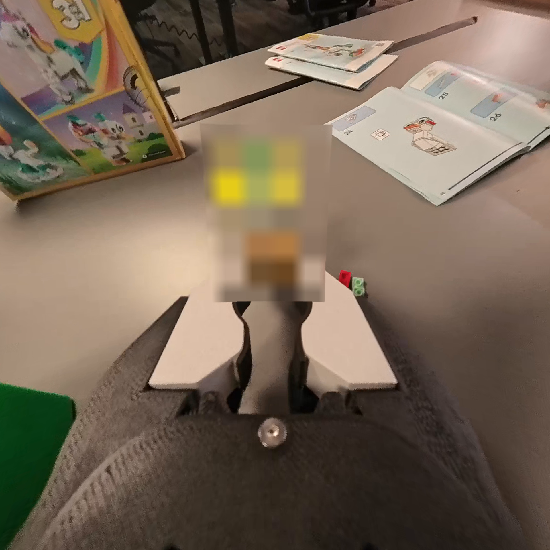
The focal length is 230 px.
Operator: Could you estimate how far the bench @ (89, 282) is from the camera in mm?
Robot: ~197 mm
Operator: How much distance separates the camera from point (387, 21) in mm?
Robot: ~448 mm
Operator: the camera and point (182, 186) less than 300 mm apart?
Robot: yes
Operator: At what distance from the camera does point (67, 429) appear in mm?
Robot: ~138 mm
Operator: How far into the scene is point (383, 275), counting from the camera in mm?
Robot: ~179 mm
